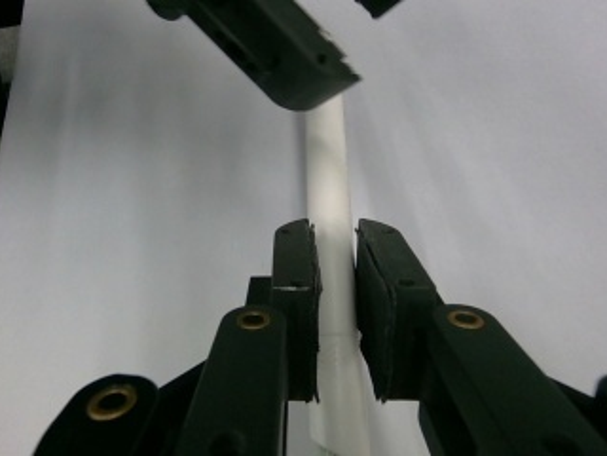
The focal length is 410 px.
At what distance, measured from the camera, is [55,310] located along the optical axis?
0.16m

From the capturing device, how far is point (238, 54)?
4.25 inches

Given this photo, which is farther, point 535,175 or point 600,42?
point 600,42

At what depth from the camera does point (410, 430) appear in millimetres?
123

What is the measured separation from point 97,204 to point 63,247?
0.075 feet

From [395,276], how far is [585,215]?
0.374 feet

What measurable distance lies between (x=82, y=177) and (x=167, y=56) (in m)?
0.08

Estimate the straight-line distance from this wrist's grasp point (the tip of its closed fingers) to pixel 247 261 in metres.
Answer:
0.05

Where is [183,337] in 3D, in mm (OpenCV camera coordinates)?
(-43, 39, 146)

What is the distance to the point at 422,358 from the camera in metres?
0.07

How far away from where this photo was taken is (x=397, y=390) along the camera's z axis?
2.92 inches

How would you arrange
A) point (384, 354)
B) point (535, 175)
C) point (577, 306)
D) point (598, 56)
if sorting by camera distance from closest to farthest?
point (384, 354) < point (577, 306) < point (535, 175) < point (598, 56)

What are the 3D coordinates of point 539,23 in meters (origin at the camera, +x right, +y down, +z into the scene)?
(0.111, -0.096, 0.195)

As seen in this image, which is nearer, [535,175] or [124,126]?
[535,175]

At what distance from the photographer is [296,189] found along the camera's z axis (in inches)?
6.66

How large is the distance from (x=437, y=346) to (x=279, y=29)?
0.252ft

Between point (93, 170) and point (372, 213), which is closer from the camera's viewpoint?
point (372, 213)

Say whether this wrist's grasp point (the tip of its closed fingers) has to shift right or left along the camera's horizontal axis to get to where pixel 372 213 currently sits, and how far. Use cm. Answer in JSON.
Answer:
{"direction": "right", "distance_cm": 2.0}

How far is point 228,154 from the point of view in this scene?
182mm

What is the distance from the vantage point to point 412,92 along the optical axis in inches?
7.29

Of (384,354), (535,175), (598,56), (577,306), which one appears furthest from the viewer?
(598,56)

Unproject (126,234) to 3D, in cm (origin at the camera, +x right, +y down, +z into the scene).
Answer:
(-7.3, 0.3, 16.9)

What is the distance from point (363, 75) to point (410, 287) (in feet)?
0.49

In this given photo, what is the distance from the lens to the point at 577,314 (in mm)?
135

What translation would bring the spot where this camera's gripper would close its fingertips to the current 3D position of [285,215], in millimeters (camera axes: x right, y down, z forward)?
(-14, -11, 52)

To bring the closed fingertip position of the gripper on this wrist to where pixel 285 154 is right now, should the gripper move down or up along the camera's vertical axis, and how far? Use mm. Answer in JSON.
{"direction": "up", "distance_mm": 38}

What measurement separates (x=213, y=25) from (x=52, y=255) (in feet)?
0.40
